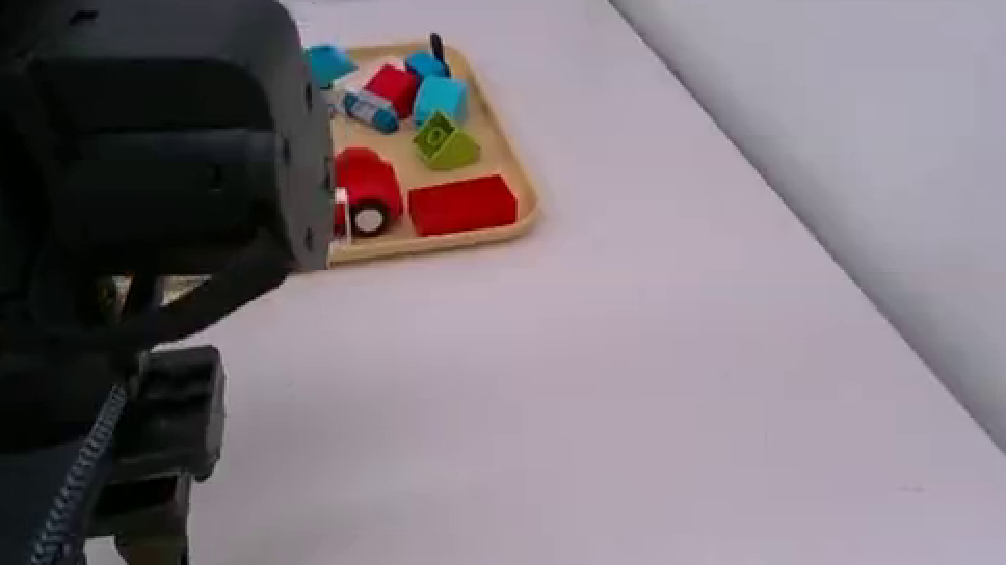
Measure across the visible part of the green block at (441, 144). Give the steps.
Actual size: about 4.2 cm
Opposite edges: (422, 128), (467, 165)
Apparent size = sqrt((467 - 422)^2 + (165 - 128)^2) = 58 px
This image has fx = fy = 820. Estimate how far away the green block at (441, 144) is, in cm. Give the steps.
Depth = focal length * actual size / apparent size = 820 * 4.2 / 58 = 59.4 cm
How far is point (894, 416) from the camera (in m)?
0.442
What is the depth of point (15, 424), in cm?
23.2
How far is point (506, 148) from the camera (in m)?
0.598
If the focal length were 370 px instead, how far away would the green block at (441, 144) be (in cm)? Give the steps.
Depth = focal length * actual size / apparent size = 370 * 4.2 / 58 = 26.8 cm
